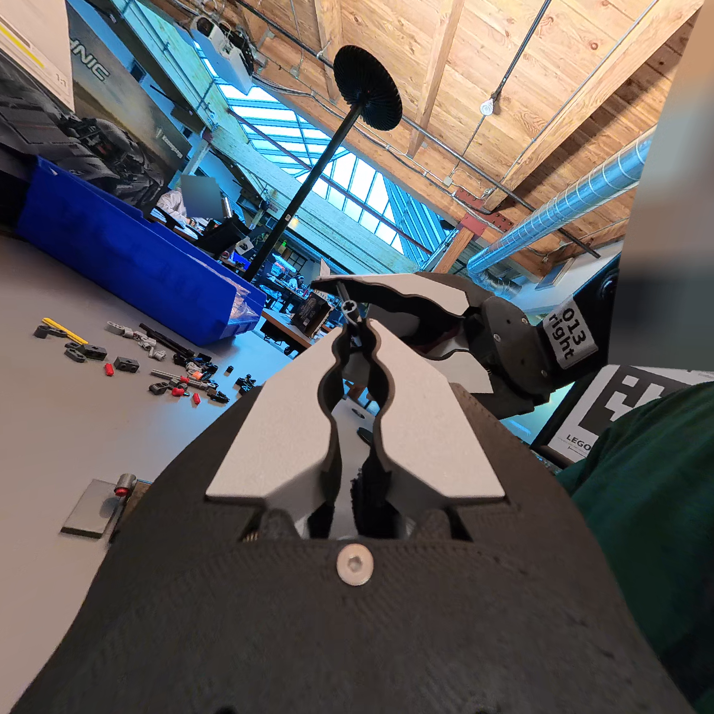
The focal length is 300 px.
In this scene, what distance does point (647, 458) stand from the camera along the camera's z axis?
254 mm

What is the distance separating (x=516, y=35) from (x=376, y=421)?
3608mm

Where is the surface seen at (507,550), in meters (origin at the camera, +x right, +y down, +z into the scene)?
(0.027, 0.035, 0.054)

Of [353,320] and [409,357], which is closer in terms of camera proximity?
[409,357]

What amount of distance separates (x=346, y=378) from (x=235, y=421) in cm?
6.7

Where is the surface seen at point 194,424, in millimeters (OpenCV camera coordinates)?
(-144, 60, 266)

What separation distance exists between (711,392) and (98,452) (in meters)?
0.489

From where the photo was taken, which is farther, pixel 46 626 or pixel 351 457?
pixel 351 457

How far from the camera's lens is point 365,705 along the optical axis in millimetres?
37

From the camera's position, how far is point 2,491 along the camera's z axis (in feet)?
0.444

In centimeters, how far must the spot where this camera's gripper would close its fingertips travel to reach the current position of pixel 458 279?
9.4

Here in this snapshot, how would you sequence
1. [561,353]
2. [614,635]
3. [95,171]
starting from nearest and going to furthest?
[614,635]
[561,353]
[95,171]

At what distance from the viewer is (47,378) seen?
8.19 inches

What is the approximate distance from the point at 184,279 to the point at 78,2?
7.414 m

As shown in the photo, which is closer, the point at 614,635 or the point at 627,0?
the point at 614,635

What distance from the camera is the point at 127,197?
1.729ft

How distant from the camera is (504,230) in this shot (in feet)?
13.404

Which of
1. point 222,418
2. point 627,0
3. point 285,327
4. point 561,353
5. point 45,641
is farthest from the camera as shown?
point 627,0

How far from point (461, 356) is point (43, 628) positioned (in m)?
0.207

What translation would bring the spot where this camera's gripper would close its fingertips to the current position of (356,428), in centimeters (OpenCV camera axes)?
(-0.2, 14.8, 40.2)

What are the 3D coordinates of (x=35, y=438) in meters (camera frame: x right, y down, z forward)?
(-0.177, 0.045, 0.165)

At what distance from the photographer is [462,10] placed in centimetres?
241.6

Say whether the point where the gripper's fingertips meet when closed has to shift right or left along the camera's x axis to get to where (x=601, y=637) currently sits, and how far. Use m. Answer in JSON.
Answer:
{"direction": "right", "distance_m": 0.035}

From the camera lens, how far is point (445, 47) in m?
2.606

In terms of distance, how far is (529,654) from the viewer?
0.040 m

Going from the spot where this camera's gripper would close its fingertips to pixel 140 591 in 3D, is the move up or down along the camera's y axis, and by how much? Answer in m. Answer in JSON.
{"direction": "down", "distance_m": 0.054}

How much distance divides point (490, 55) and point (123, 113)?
11.317 ft
